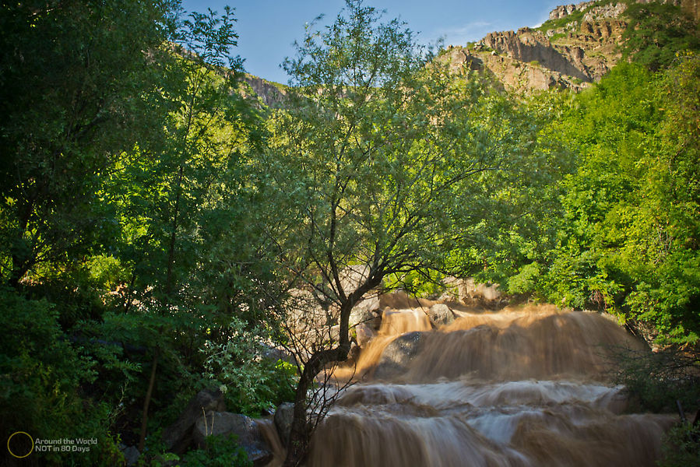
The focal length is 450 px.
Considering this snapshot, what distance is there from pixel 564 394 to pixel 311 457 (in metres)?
6.88

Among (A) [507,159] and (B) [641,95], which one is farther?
(B) [641,95]

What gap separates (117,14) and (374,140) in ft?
13.2

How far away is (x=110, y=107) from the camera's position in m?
6.18

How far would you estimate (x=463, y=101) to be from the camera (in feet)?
23.3

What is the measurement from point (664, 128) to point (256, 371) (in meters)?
17.4

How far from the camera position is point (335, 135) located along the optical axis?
6934mm

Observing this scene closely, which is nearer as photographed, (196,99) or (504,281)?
(196,99)

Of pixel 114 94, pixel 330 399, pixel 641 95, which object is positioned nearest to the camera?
pixel 114 94

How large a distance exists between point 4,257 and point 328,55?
5549mm

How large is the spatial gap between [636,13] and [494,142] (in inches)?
1563

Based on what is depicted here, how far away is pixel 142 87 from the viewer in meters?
6.47

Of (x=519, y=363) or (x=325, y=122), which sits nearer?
(x=325, y=122)

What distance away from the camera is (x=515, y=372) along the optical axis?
13.4 meters

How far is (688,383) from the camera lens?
7496mm

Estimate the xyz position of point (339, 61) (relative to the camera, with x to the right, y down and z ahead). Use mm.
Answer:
(-165, -2815, 7367)

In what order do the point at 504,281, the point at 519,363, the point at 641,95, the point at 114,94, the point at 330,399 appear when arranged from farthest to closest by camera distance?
1. the point at 641,95
2. the point at 504,281
3. the point at 519,363
4. the point at 330,399
5. the point at 114,94

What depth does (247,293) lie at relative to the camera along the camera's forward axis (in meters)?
7.11

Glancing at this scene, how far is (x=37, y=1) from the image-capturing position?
569 centimetres

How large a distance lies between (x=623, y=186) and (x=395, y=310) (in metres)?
10.0

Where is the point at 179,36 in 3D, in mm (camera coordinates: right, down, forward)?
(-2685, -3108, 7105)

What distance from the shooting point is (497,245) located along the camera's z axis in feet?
22.7

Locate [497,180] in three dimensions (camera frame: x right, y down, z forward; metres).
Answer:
(2.33, -0.85, 7.16)
